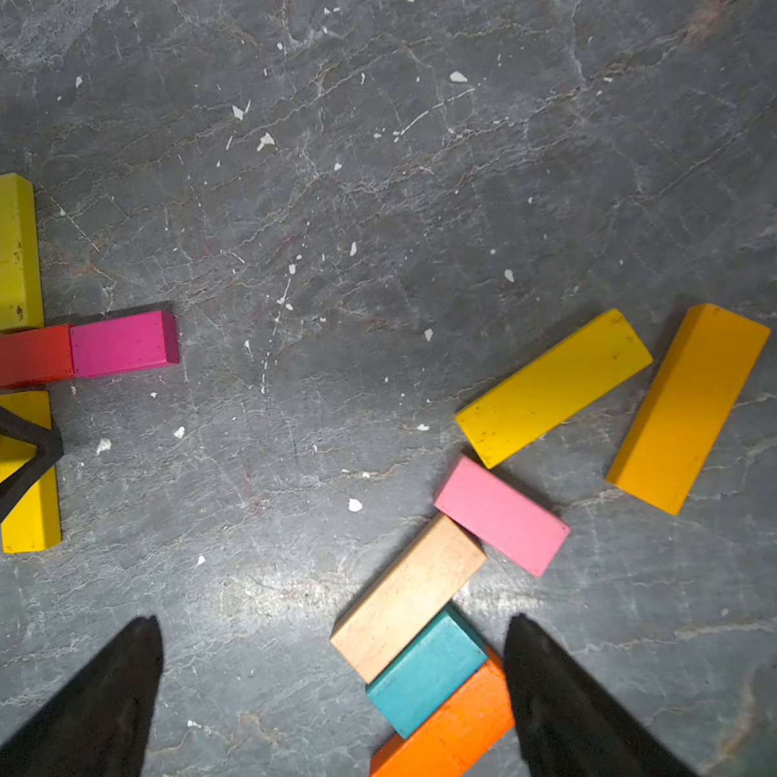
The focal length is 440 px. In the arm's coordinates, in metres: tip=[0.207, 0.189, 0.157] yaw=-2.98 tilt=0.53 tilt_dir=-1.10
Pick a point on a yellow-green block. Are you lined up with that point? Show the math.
Yellow-green block: pixel (5, 195)
Spot straight below the gripper: (392, 497)
Gap right in the picture: about -0.234 m
Gap up in the picture: about 0.166 m
Picture right, in the arm's axes = (cos(yaw), sin(yaw)) = (cos(-2.98), sin(-2.98)) = (-0.987, -0.161)
Picture up, in the arm's axes = (-sin(yaw), cos(yaw)) = (0.161, -0.987)
Move = gap right * picture right + gap up * picture up = -0.234 * (-0.987, -0.161) + 0.166 * (0.161, -0.987) = (0.258, -0.126) m
New position = tip + move = (0.207, 0.189) + (0.258, -0.126) = (0.465, 0.063) m
Distance to move = sqrt(0.258^2 + (-0.126)^2) = 0.287 m
Lined up (within 0.02 m)? 0.287 >= 0.02, so no
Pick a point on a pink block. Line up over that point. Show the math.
Pink block: pixel (480, 500)
Spot straight below the gripper: (392, 497)
Gap right in the picture: about 0.045 m
Gap up in the picture: about 0.003 m
Picture right, in the arm's axes = (cos(yaw), sin(yaw)) = (cos(-2.98), sin(-2.98)) = (-0.987, -0.161)
Picture up, in the arm's axes = (-sin(yaw), cos(yaw)) = (0.161, -0.987)
Move = gap right * picture right + gap up * picture up = 0.045 * (-0.987, -0.161) + 0.003 * (0.161, -0.987) = (-0.044, -0.010) m
New position = tip + move = (0.207, 0.189) + (-0.044, -0.010) = (0.163, 0.179) m
Distance to move = sqrt((-0.044)^2 + (-0.010)^2) = 0.045 m
Already lined up (within 0.02 m)? 0.045 >= 0.02, so no
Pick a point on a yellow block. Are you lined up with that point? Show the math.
Yellow block: pixel (601, 354)
Spot straight below the gripper: (392, 497)
Gap right in the picture: about 0.103 m
Gap up in the picture: about 0.071 m
Picture right, in the arm's axes = (cos(yaw), sin(yaw)) = (cos(-2.98), sin(-2.98)) = (-0.987, -0.161)
Picture up, in the arm's axes = (-sin(yaw), cos(yaw)) = (0.161, -0.987)
Move = gap right * picture right + gap up * picture up = 0.103 * (-0.987, -0.161) + 0.071 * (0.161, -0.987) = (-0.090, -0.087) m
New position = tip + move = (0.207, 0.189) + (-0.090, -0.087) = (0.117, 0.102) m
Distance to move = sqrt((-0.090)^2 + (-0.087)^2) = 0.125 m
Lined up (within 0.02 m)? 0.125 >= 0.02, so no
